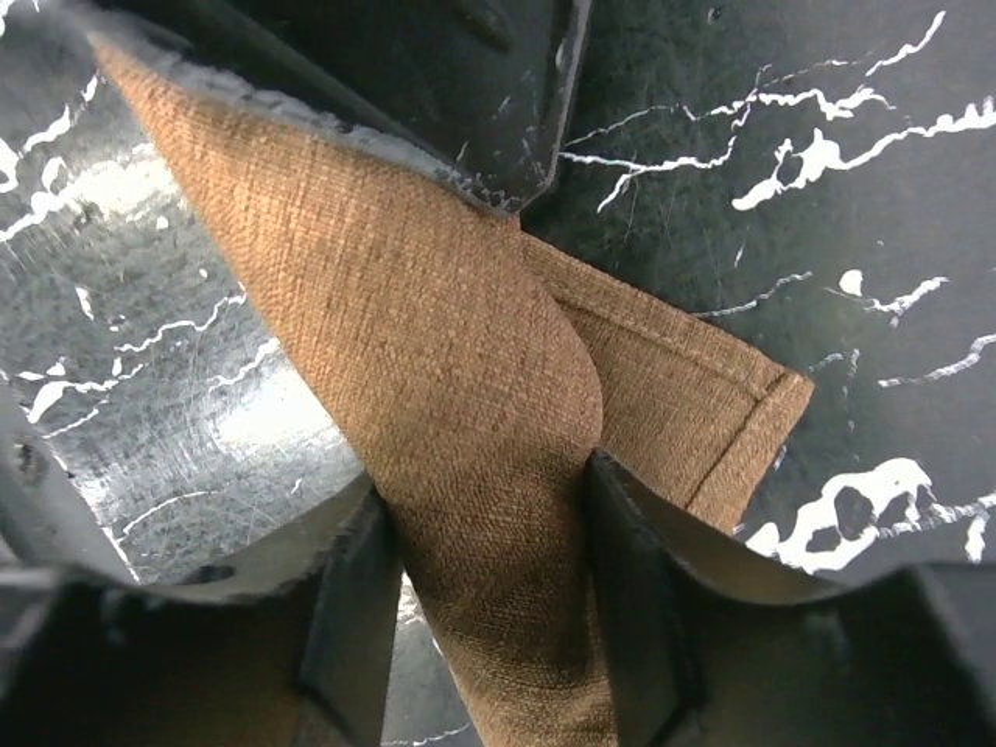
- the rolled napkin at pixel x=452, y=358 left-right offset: Left by 0.8 centimetres
